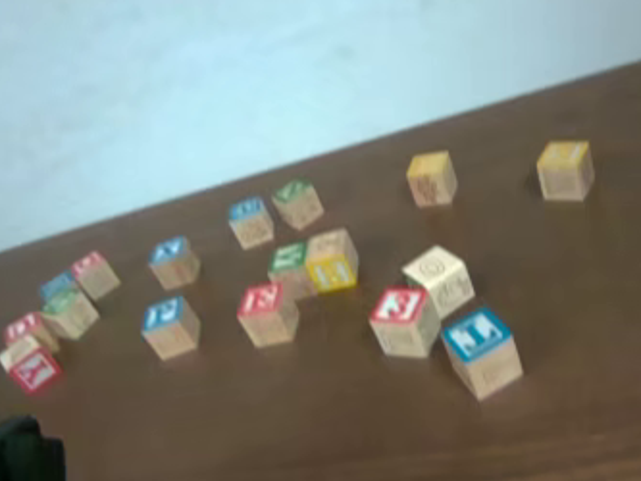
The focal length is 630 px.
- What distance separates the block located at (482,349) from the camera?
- Roughly 332 millimeters.
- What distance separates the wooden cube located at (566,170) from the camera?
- Roughly 449 millimeters.
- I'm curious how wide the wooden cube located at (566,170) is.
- roughly 38 millimeters
